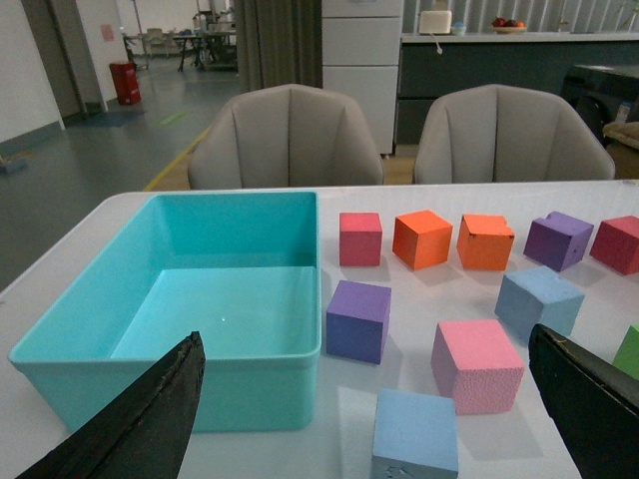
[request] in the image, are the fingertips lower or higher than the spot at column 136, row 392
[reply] In the image, the fingertips appear higher than the spot at column 136, row 392.
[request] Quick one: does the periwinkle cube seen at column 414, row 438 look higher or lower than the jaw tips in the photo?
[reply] In the photo, the periwinkle cube seen at column 414, row 438 appears lower than the jaw tips.
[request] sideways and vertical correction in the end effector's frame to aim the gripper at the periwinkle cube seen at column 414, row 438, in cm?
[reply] Shift 5.9 centimeters right and 19.0 centimeters down.
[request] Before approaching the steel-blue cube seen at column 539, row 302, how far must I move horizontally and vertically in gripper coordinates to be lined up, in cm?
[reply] Shift 22.1 centimeters right and 18.9 centimeters down.
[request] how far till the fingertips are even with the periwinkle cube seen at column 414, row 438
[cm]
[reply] Looks like 9.7 centimeters.
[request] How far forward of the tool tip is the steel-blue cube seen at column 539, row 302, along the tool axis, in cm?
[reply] Still 25.0 centimeters.
